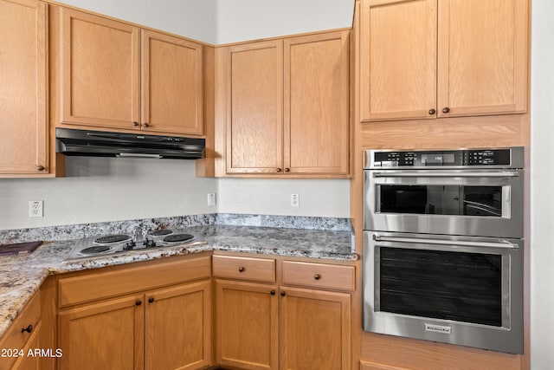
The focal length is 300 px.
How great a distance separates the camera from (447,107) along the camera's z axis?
1.65 metres

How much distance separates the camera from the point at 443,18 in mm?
1648

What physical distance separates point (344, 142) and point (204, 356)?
5.75ft

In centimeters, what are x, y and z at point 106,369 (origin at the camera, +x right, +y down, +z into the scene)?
(-95, 103, 168)

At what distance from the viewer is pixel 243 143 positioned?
2436 millimetres

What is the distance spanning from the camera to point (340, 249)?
190cm

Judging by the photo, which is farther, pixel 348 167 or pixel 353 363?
pixel 348 167

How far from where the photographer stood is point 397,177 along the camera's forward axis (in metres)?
1.71

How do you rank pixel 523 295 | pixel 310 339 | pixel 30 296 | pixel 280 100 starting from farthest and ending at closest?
pixel 280 100
pixel 310 339
pixel 523 295
pixel 30 296

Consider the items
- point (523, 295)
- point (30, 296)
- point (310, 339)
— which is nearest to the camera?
point (30, 296)

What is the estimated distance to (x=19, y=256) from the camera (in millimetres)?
1705

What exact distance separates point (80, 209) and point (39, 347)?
1.00m

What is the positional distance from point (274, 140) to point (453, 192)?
1264 millimetres

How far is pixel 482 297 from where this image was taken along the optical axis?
162cm

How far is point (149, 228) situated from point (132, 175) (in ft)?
1.48

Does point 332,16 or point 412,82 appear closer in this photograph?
point 412,82

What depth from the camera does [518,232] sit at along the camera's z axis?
156 cm

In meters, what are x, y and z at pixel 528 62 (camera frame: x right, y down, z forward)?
(1.29, -0.63, 1.55)

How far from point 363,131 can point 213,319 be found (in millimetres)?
1584

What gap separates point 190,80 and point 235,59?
402mm

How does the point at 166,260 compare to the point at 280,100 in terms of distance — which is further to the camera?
the point at 280,100

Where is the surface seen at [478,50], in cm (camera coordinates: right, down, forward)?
(107, -72, 161)

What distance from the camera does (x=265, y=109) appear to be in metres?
2.37
